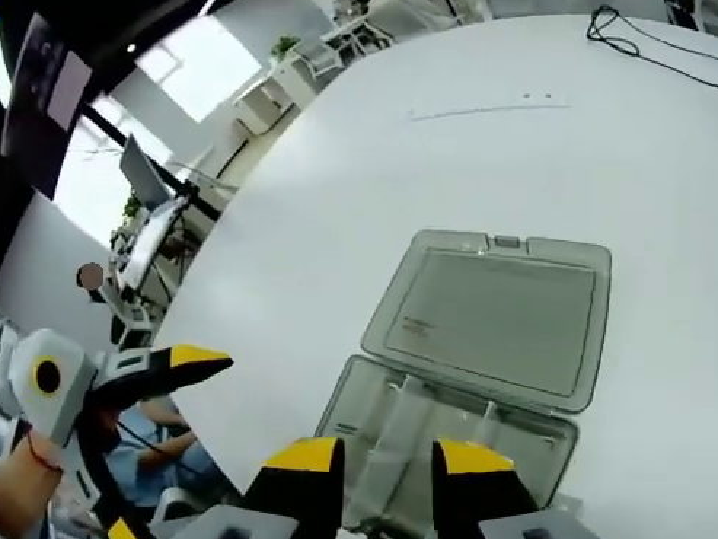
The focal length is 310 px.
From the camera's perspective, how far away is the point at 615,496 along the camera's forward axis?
9.6 centimetres

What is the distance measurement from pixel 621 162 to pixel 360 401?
33.2cm

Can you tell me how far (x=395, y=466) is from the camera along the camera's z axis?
0.624 ft

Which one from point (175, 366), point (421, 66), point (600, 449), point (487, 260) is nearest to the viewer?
point (600, 449)

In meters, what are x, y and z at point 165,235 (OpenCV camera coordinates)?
(-0.488, -0.098, 0.665)

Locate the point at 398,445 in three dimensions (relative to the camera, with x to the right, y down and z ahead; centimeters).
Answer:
(2.7, 12.9, 19.9)

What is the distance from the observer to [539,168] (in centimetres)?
26.3

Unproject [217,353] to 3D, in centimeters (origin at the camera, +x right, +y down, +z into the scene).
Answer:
(-10.1, 5.6, 19.5)

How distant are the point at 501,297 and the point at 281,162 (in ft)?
2.010

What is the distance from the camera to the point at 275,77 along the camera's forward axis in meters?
3.238

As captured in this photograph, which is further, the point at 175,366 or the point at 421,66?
the point at 421,66

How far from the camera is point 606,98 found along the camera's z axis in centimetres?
25.9

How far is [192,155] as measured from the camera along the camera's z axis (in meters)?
4.033

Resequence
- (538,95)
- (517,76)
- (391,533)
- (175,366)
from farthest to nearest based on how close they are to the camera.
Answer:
(517,76), (538,95), (175,366), (391,533)

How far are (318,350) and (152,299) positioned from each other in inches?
115.81

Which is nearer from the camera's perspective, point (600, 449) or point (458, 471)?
point (458, 471)

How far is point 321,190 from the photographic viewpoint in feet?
1.559

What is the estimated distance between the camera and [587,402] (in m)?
0.115

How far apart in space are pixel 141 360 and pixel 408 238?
0.266 metres

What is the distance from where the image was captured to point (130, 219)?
2.429 meters

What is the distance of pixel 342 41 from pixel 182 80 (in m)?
2.758

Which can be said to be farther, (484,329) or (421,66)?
(421,66)

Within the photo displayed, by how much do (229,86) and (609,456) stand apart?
5592mm
